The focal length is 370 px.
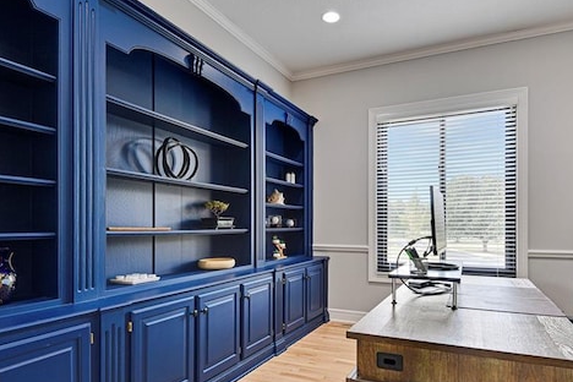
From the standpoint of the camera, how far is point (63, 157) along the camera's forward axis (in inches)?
74.6

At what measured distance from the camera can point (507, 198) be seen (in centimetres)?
355

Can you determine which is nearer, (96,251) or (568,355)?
(568,355)

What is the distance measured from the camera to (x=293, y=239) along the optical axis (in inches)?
177

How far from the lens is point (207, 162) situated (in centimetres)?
336

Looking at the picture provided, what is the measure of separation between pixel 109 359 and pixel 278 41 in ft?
10.8

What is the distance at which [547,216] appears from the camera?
3347 mm

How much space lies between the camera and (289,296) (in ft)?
11.7

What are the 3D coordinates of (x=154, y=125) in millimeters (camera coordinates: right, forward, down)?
(-974, 2854, -480)

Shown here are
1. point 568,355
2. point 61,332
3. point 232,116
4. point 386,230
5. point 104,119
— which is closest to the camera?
point 568,355

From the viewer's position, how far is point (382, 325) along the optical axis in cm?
149

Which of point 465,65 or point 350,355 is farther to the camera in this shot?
point 465,65

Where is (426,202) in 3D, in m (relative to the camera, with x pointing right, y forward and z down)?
(1.56, 3.97, 0.13)

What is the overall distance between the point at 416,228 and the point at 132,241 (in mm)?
2859

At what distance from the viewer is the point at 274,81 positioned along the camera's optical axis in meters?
4.47

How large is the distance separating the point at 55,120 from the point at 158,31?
37.7 inches

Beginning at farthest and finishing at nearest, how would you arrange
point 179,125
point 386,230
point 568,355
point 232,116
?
point 386,230
point 232,116
point 179,125
point 568,355

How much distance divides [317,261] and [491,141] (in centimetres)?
223

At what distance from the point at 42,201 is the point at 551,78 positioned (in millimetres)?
4199

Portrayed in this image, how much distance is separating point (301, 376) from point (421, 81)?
3247 mm

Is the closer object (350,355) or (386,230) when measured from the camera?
(350,355)

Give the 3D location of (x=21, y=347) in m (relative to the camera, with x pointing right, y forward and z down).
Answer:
(-1.09, 1.55, 0.65)

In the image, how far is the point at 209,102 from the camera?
3418 millimetres
